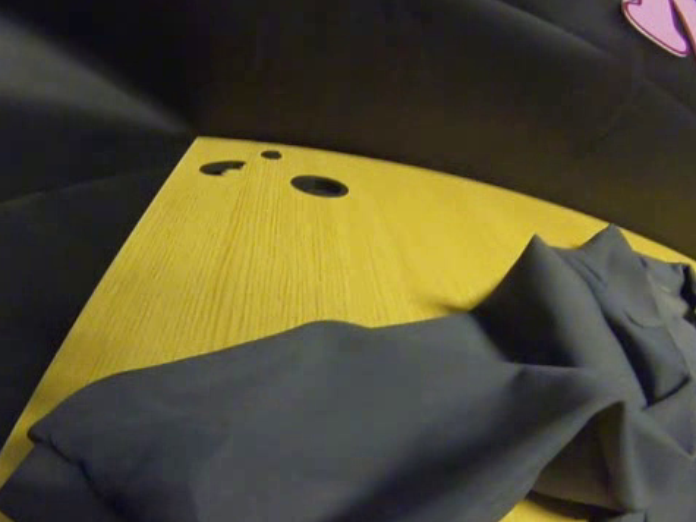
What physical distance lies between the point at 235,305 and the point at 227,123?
1.081 ft

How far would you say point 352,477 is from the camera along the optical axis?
16.3 centimetres

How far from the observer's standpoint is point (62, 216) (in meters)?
0.412

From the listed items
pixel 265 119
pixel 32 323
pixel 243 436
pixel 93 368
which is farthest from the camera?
pixel 265 119

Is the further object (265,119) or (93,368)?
(265,119)

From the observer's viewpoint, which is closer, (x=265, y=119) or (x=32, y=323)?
(x=32, y=323)

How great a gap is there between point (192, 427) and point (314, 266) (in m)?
0.178

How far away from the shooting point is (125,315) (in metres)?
0.232

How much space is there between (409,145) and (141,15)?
0.322 m

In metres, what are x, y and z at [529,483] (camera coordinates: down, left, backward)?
(0.099, -0.090, -0.178)

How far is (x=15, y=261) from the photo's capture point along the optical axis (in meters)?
0.380

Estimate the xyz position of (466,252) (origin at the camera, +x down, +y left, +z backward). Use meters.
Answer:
(-0.012, -0.103, -0.396)

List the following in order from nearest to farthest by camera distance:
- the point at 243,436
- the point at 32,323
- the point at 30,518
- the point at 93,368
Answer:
the point at 30,518
the point at 243,436
the point at 93,368
the point at 32,323

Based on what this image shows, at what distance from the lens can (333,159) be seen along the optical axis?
527 mm

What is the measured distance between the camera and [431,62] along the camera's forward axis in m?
0.449

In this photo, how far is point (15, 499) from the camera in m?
0.112

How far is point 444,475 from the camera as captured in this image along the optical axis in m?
0.168

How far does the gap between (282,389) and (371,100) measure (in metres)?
0.399

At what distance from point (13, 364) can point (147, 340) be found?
1.005 feet

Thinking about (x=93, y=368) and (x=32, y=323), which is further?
(x=32, y=323)

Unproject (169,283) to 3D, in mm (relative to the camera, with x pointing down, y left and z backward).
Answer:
(14, 107, -268)

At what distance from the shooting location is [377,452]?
0.578 ft

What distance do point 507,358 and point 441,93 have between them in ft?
1.130
